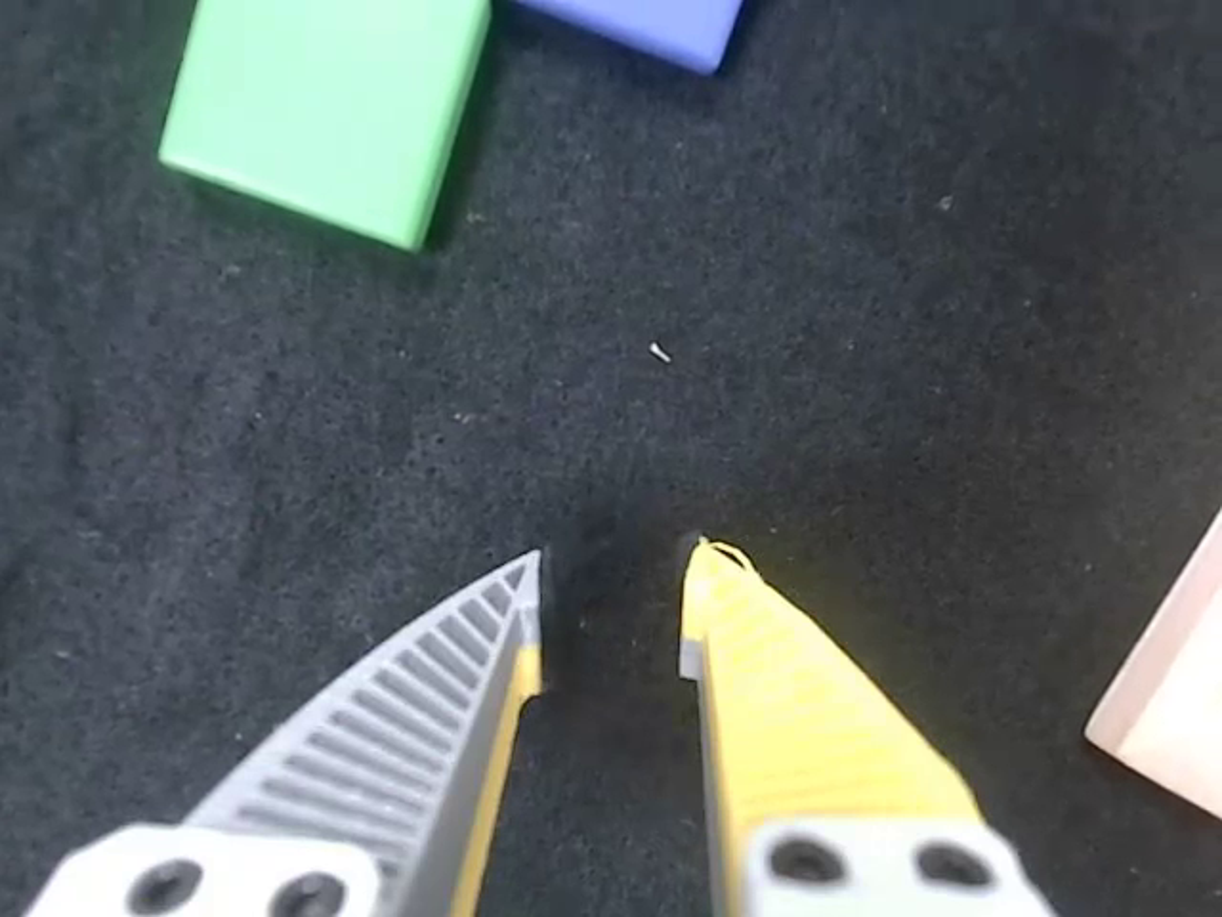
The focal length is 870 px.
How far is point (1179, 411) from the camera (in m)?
0.14
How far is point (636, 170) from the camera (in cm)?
13.0
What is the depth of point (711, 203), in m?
0.13
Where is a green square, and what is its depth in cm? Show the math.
Position in the image: (316, 106)
Endpoints: (187, 47), (456, 127)
Span in the image = sqrt((456 - 187)**2 + (127 - 47)**2) = 281 px
Physical span ~ 3.7 cm
Distance = focal length * physical span / span in the image = 870 * 3.7 / 281 = 11.5 cm
